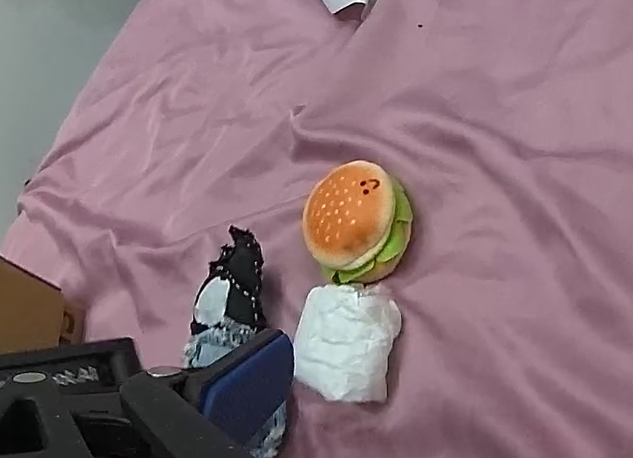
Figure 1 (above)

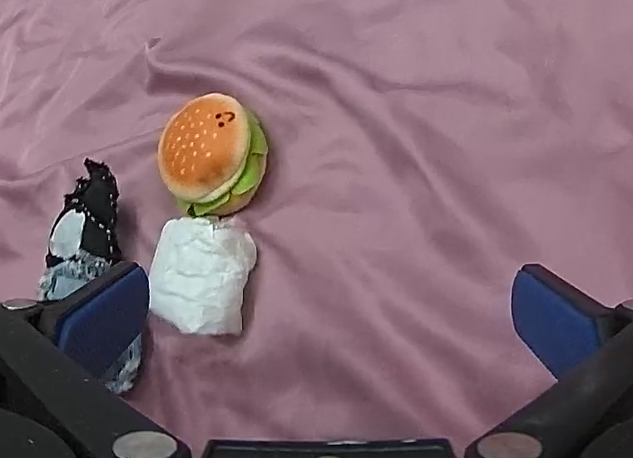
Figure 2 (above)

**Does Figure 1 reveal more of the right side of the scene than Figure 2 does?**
No

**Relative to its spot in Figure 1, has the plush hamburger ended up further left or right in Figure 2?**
Left

